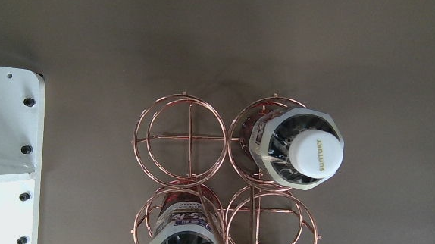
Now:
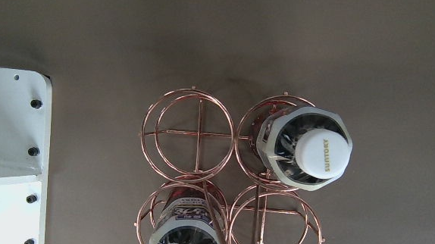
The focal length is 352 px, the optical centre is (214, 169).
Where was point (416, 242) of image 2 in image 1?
[405, 240]
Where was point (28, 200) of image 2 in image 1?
[21, 198]
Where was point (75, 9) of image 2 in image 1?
[69, 7]
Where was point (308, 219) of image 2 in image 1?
[303, 217]
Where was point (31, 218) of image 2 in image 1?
[24, 216]
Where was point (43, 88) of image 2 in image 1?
[36, 86]
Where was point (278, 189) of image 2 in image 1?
[272, 189]
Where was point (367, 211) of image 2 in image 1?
[358, 210]
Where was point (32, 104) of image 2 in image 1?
[25, 103]
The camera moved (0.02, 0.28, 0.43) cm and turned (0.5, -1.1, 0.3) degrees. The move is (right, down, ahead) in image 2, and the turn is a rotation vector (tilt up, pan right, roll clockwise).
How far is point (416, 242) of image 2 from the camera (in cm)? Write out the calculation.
Same point in image 1: (405, 240)
Lens distortion: small
With the camera's turn undone = (405, 240) rotated by (-0.5, 1.1, -0.3) degrees = (415, 243)
Shift in x = 415 - 416 = -1 px, too small to triangulate
Depth: about 42.7 cm
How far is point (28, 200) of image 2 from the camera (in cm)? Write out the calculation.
Same point in image 1: (21, 198)
Lens distortion: small
With the camera's turn undone = (21, 198) rotated by (-0.5, 1.1, -0.3) degrees = (30, 202)
Shift in x = 30 - 28 = 2 px, too small to triangulate
Depth: about 44.9 cm
